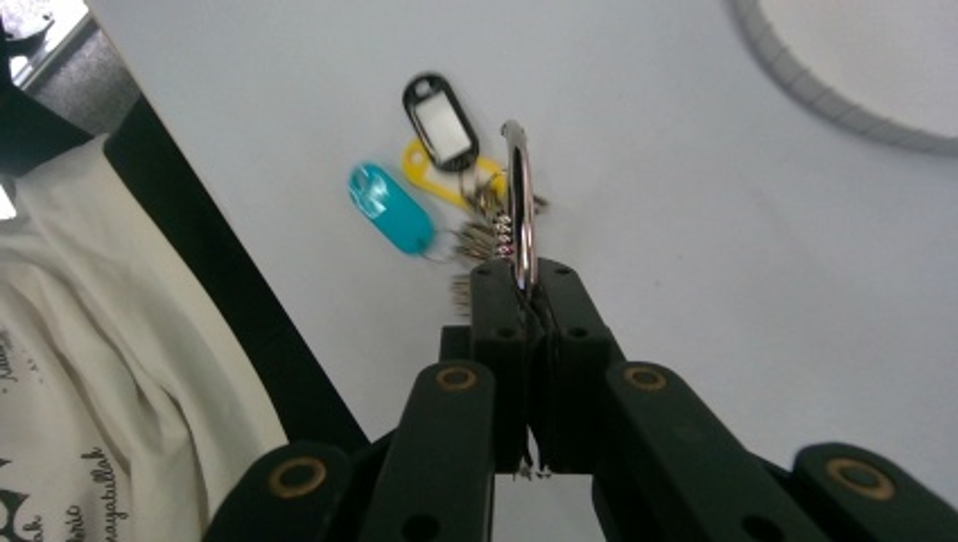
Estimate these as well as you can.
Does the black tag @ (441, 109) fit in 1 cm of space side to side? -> no
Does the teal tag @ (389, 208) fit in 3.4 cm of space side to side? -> yes
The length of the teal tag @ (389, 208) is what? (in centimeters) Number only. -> 4.9
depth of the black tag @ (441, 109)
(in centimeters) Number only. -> 20.7
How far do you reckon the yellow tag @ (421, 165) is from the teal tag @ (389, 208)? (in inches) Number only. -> 0.9
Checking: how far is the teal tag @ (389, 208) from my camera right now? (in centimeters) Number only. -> 21.0
